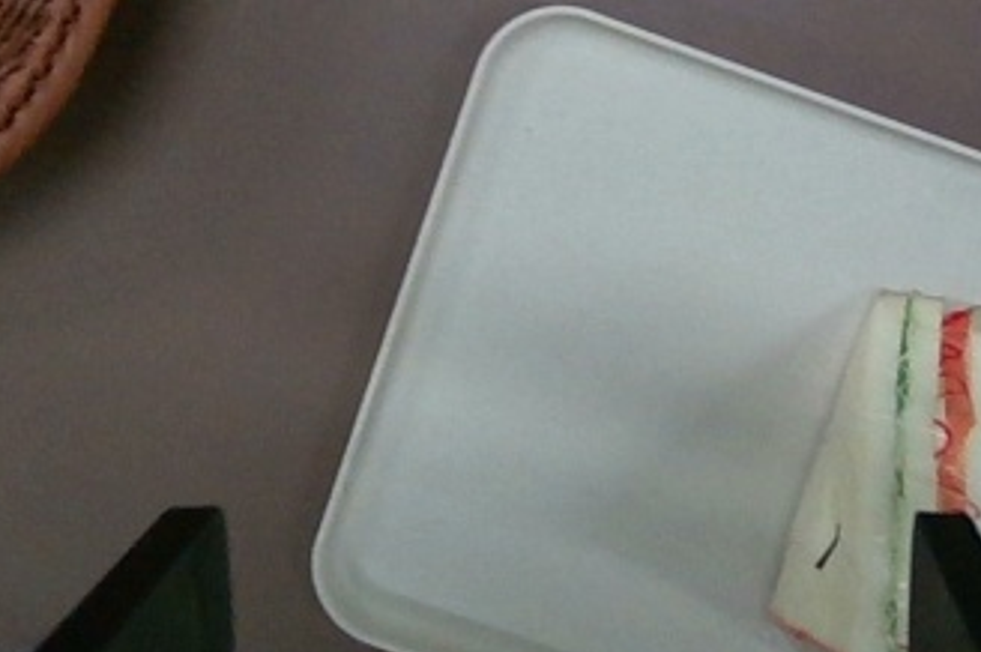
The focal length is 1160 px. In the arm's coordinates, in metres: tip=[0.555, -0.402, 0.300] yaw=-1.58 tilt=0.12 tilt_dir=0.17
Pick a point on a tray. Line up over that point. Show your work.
Tray: at (662, 237)
Spot straight below the gripper: (647, 253)
Gap right in the image ≈ 0.005 m
Gap up in the image ≈ 0.006 m
Image right, in the arm's axes = (cos(yaw), sin(yaw)) = (cos(-1.58), sin(-1.58)) = (-0.009, -1.000)
Image up, in the arm's axes = (-sin(yaw), cos(yaw)) = (1.000, -0.009)
Move = gap right × image right + gap up × image up = 0.005 × (-0.009, -1.000) + 0.006 × (1.000, -0.009) = (0.006, -0.005) m
Goal = tip + move = (0.555, -0.402) + (0.006, -0.005) = (0.561, -0.407) m
Length of the move = √(0.006² + (-0.005)²) = 0.008 m
Lined up before the move (within 0.02 m)? 0.008 < 0.02, so yes
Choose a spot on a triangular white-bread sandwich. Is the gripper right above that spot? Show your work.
Triangular white-bread sandwich: at (913, 432)
Spot straight below the gripper: (647, 253)
Gap right in the image ≈ 0.095 m
Gap up in the image ≈ -0.059 m
Image right, in the arm's axes = (cos(yaw), sin(yaw)) = (cos(-1.58), sin(-1.58)) = (-0.009, -1.000)
Image up, in the arm's axes = (-sin(yaw), cos(yaw)) = (1.000, -0.009)
Move = gap right × image right + gap up × image up = 0.095 × (-0.009, -1.000) + (-0.059) × (1.000, -0.009) = (-0.060, -0.094) m
Goal = tip + move = (0.555, -0.402) + (-0.060, -0.094) = (0.495, -0.496) m
Length of the move = √((-0.060)² + (-0.094)²) = 0.112 m
Lined up (within 0.02 m)? 0.112 ≥ 0.02, so no
